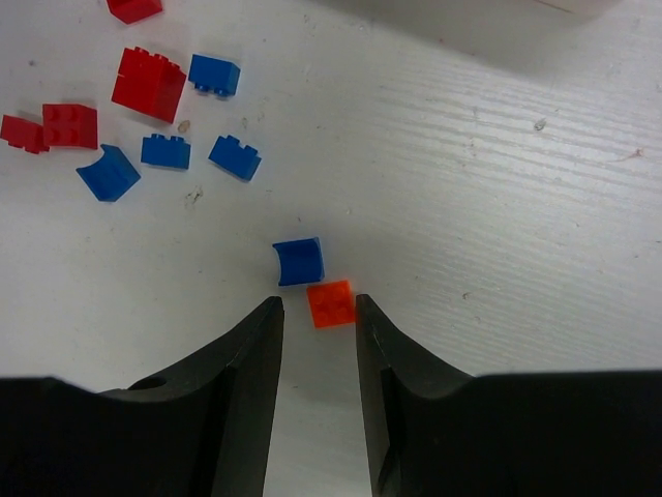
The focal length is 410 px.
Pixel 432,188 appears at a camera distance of 5.7 in.
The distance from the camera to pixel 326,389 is 6.3 in.
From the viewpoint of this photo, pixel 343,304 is 6.0 in away.
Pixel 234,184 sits 6.1 in from the camera.
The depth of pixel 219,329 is 6.4 in.
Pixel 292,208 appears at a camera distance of 6.0 in.
